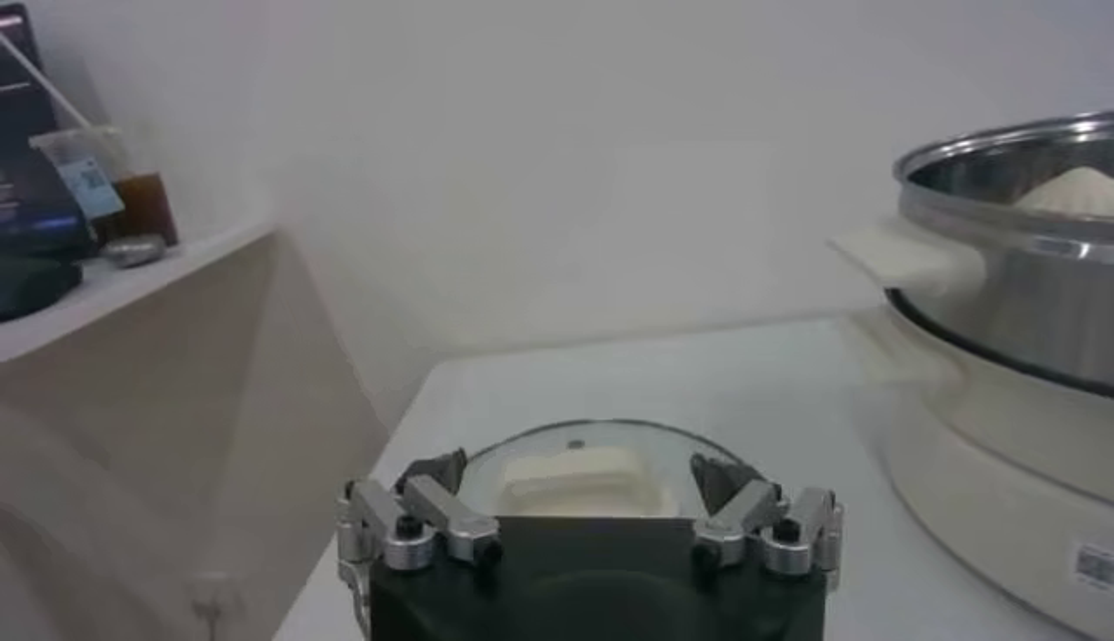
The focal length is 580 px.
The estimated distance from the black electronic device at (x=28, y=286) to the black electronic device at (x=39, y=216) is 28.8 cm.
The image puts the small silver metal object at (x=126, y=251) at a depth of 52.8 cm.
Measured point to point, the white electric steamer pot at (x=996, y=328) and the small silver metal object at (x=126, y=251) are 66.3 cm apart.
